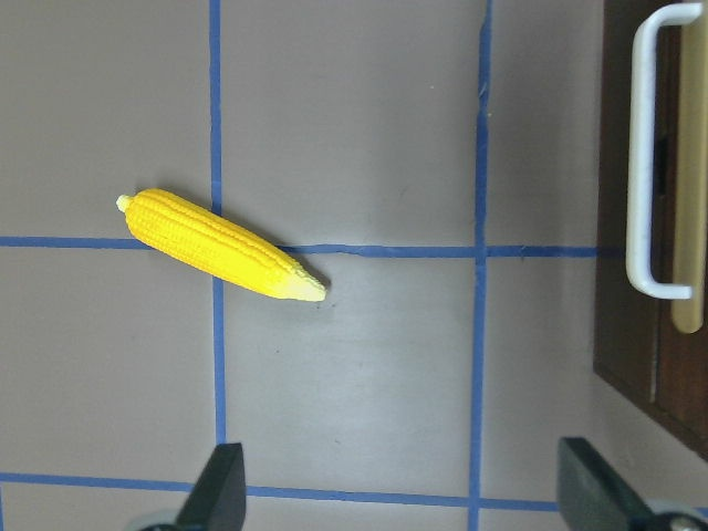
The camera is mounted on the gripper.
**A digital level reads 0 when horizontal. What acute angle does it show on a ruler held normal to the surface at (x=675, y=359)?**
around 2°

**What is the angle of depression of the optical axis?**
around 80°

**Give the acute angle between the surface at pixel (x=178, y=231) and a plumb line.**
around 86°

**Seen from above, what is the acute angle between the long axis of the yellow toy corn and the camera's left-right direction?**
around 26°

